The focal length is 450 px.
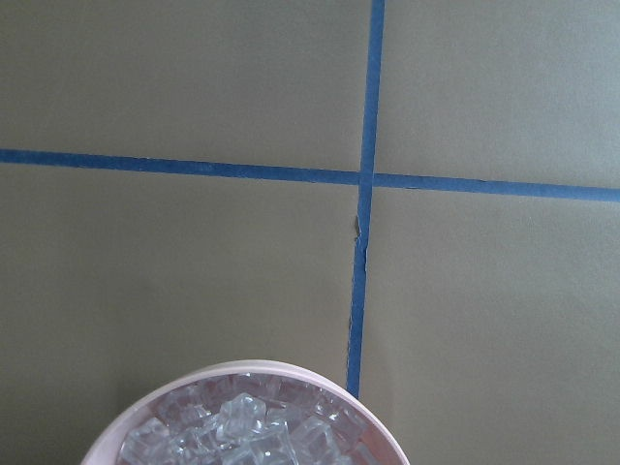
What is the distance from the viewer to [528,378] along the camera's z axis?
0.353 m

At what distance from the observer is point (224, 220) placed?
13.28 inches

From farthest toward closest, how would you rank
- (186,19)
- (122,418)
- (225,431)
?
(186,19) > (225,431) > (122,418)

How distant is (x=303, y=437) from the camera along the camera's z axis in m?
0.276

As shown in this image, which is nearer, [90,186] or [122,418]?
[122,418]

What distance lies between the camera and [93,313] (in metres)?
0.334

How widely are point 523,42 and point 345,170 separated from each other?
170mm

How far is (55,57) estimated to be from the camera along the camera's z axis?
0.327 m

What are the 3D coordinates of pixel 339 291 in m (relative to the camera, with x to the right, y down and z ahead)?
(0.022, 0.046, 0.343)

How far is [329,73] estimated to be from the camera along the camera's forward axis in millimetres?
337

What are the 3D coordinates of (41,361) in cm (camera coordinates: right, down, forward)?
(-20.1, 9.8, 33.3)

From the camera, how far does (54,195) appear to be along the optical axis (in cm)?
33.0

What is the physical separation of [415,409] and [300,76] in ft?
0.888

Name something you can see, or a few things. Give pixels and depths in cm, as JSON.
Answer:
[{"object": "pink bowl", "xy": [243, 366], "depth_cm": 24.3}]

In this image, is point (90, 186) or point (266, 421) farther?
point (90, 186)

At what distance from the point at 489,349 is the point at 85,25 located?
39.1 centimetres

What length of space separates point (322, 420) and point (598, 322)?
238 millimetres

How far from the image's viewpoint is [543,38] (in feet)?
1.132
